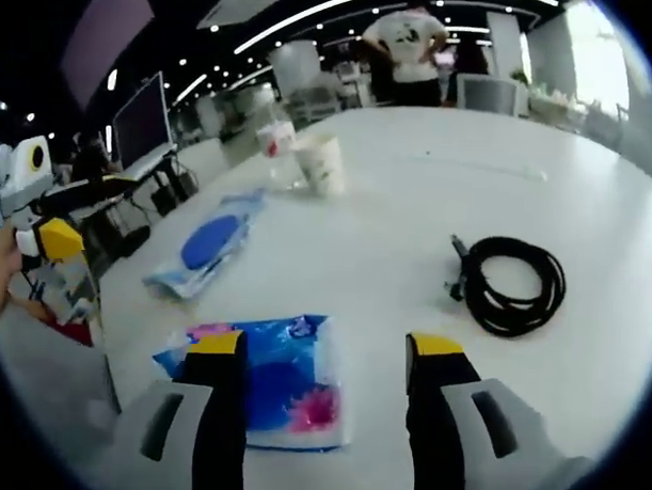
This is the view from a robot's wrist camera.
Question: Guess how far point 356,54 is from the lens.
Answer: 2.3 meters

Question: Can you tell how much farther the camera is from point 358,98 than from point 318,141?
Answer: 2.5 meters

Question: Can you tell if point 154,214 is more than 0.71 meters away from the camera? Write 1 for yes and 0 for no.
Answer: 1

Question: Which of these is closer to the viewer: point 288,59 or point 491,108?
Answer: point 491,108

